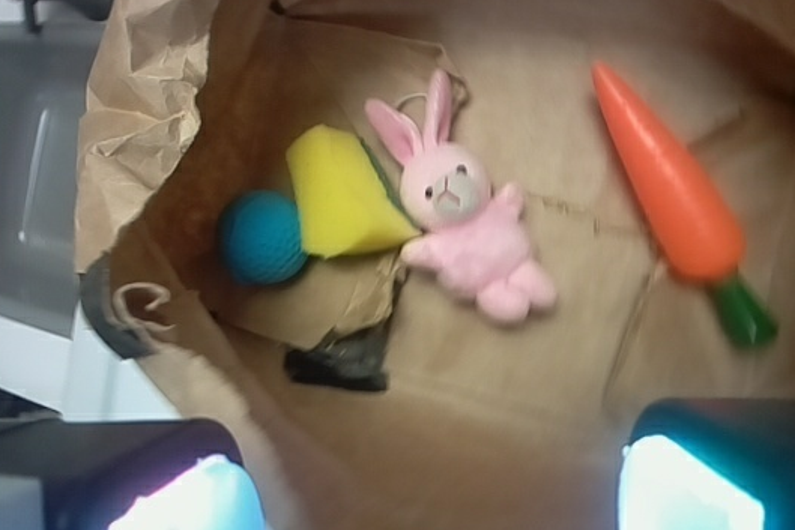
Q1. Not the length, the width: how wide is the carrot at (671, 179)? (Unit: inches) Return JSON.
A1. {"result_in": 1.2}

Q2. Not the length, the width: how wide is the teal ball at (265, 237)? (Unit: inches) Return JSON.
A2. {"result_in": 1.3}

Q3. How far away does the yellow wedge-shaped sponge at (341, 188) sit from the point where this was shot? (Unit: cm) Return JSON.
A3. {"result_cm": 19.7}

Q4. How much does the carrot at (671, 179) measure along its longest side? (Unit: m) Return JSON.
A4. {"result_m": 0.133}

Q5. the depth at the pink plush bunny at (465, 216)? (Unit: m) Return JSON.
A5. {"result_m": 0.195}

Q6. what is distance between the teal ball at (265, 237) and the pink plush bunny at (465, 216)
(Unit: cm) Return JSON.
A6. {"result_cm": 8.3}

